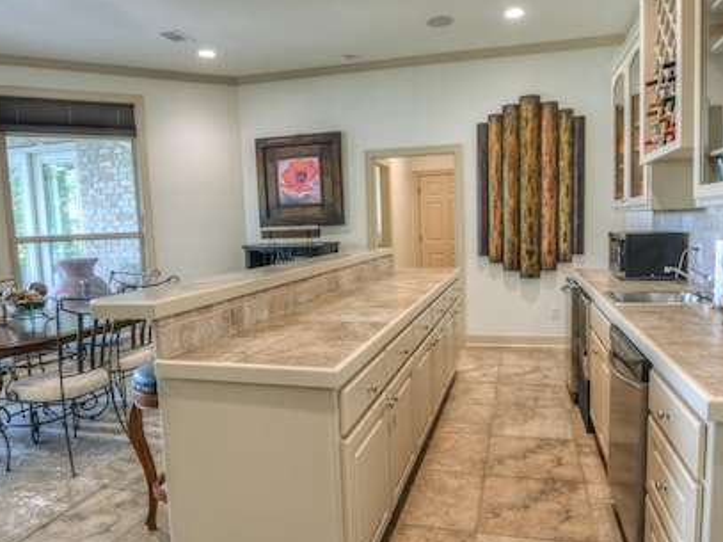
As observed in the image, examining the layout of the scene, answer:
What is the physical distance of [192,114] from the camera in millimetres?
5683

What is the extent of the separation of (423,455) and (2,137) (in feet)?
15.5

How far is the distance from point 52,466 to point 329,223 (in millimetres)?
3339

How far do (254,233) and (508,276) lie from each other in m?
2.94

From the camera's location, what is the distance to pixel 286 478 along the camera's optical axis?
5.22 ft

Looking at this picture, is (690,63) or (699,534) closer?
(699,534)

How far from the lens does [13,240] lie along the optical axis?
501cm

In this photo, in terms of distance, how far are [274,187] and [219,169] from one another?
2.11 feet

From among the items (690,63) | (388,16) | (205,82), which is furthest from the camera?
(205,82)

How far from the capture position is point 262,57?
16.8 feet

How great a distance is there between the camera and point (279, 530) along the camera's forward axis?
1627 millimetres

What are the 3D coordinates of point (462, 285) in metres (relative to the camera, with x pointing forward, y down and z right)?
(5.14, 0.15, 1.04)

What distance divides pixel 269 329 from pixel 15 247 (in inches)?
161

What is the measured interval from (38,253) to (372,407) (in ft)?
15.2

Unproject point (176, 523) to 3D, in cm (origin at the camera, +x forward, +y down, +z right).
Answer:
(177, 85, -61)

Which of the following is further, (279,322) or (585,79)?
(585,79)

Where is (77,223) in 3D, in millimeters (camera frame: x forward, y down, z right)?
(5392, -479, -2831)

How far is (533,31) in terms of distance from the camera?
174 inches

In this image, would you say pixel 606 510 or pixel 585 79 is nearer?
pixel 606 510

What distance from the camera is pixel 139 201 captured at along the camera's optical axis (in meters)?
5.51

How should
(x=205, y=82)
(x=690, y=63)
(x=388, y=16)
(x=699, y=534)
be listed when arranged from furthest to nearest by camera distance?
(x=205, y=82) > (x=388, y=16) > (x=690, y=63) > (x=699, y=534)

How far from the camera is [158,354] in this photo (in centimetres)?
169

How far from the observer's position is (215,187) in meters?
5.86
